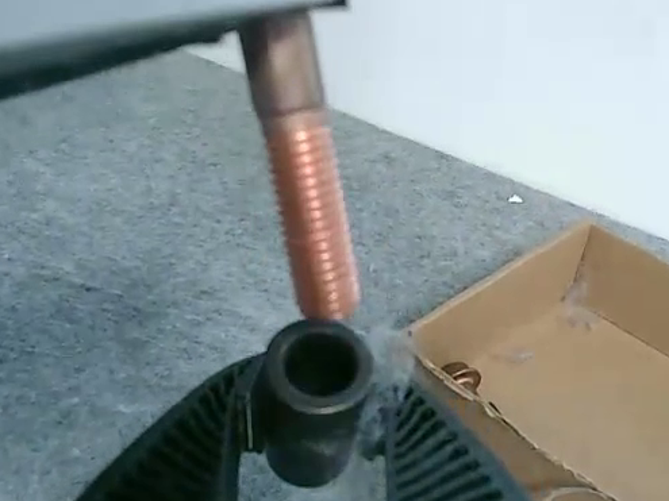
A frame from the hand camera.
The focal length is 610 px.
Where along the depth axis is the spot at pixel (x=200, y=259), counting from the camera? 35.1 centimeters
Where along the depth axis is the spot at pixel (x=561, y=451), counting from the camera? 26.4 centimeters
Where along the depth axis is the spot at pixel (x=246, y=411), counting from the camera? 10.9 centimeters
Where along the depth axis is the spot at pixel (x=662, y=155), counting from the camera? 41.7 centimeters
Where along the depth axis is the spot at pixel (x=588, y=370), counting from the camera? 30.8 centimeters
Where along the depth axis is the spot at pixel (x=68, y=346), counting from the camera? 28.6 centimeters
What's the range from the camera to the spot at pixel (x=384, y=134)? 52.7 centimeters
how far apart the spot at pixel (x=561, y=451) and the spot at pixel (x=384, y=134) 32.8 centimeters
